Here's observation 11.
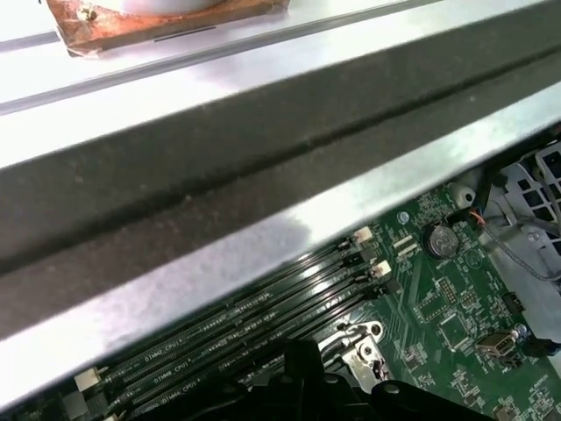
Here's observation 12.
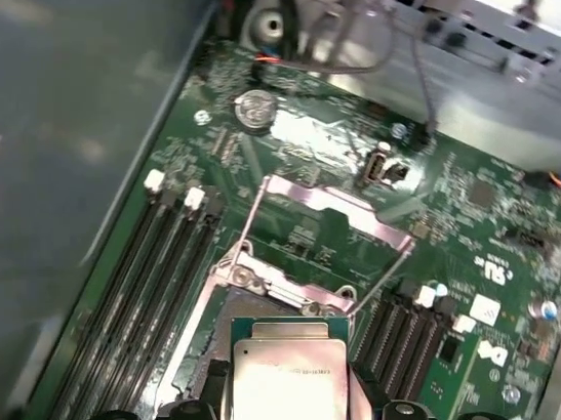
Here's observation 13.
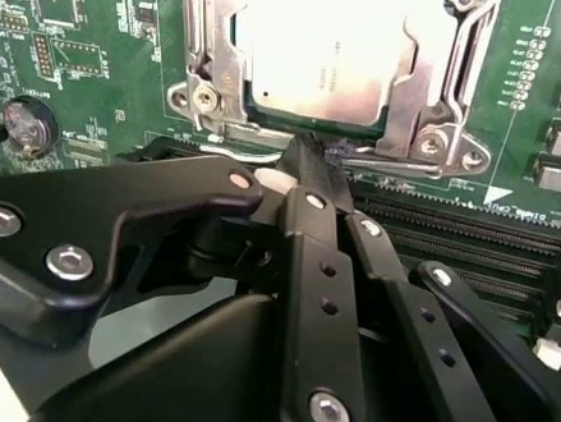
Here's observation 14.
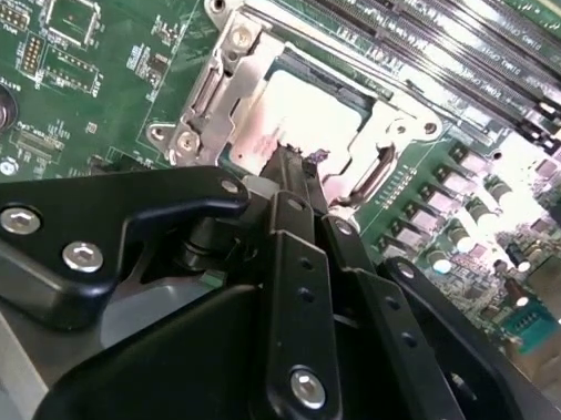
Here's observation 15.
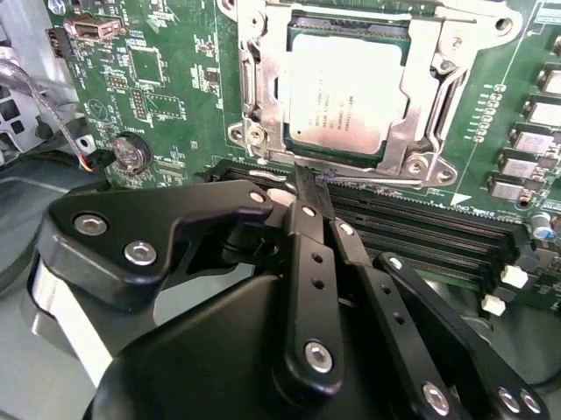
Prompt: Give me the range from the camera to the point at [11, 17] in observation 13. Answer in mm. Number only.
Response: 172

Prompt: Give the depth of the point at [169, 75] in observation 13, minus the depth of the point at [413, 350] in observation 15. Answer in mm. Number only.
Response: 90

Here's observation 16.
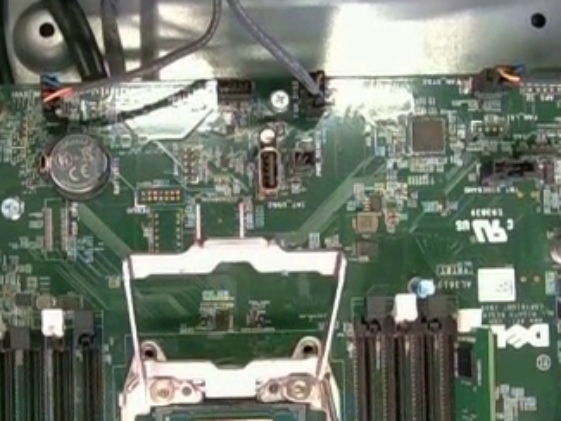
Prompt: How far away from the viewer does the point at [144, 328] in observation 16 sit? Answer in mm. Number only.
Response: 231

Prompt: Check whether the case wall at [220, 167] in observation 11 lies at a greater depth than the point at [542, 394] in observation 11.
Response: no

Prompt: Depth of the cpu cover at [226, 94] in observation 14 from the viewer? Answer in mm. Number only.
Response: 162

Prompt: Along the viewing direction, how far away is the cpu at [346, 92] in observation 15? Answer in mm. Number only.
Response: 128

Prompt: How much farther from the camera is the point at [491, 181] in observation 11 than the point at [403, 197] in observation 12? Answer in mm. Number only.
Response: 52

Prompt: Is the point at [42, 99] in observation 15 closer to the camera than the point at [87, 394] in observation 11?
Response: no

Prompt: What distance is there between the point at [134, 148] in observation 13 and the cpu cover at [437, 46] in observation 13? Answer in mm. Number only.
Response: 112

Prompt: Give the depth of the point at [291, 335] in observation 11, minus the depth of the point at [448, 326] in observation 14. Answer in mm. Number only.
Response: 74

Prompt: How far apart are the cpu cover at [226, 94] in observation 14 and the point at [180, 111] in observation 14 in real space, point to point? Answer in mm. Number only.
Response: 22

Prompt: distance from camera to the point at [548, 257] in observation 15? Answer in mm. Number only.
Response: 143

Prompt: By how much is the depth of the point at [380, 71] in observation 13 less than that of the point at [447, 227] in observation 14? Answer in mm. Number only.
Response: 69

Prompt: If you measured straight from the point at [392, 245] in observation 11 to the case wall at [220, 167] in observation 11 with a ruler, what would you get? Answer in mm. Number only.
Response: 190

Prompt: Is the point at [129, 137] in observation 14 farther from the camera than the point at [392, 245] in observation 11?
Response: no

